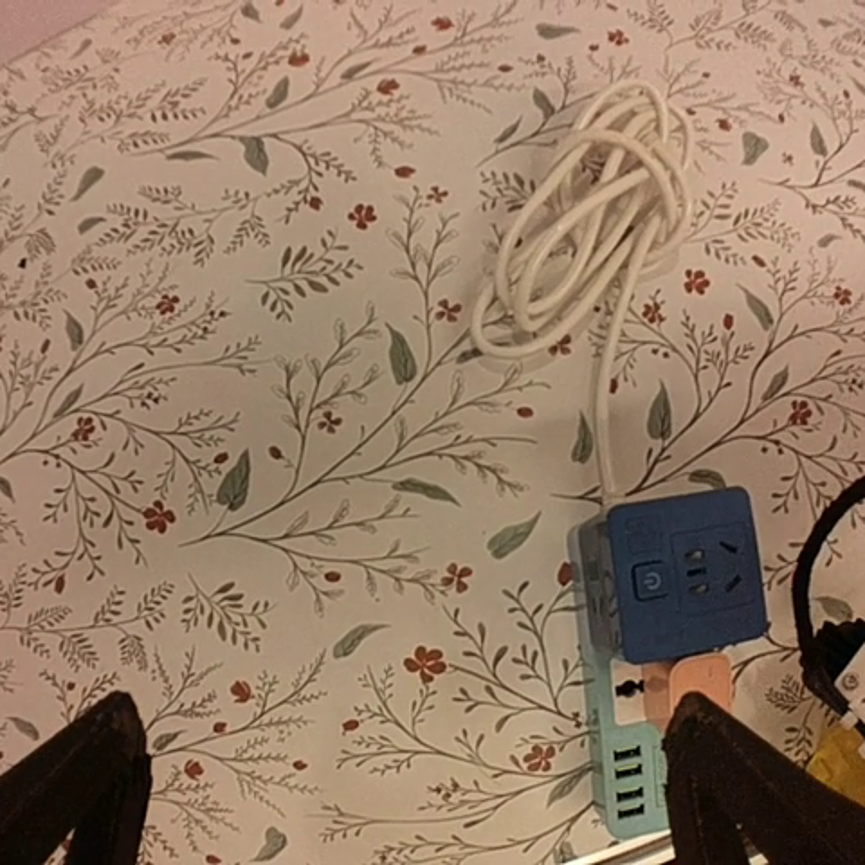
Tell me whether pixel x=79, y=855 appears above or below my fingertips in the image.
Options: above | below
below

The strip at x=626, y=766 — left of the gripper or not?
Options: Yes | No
No

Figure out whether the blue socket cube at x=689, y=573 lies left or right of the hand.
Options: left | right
right

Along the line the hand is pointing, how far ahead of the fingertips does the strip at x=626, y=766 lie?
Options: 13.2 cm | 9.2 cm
9.2 cm

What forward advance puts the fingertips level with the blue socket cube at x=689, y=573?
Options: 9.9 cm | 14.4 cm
9.9 cm

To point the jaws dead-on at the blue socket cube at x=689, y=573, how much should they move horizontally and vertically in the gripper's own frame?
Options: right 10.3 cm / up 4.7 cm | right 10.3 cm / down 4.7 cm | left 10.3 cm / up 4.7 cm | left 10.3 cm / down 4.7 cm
right 10.3 cm / down 4.7 cm

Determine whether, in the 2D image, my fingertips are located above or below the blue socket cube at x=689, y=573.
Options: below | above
below

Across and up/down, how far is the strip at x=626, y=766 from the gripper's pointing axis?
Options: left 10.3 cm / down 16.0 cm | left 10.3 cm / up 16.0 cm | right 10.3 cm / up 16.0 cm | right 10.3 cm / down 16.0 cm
right 10.3 cm / down 16.0 cm

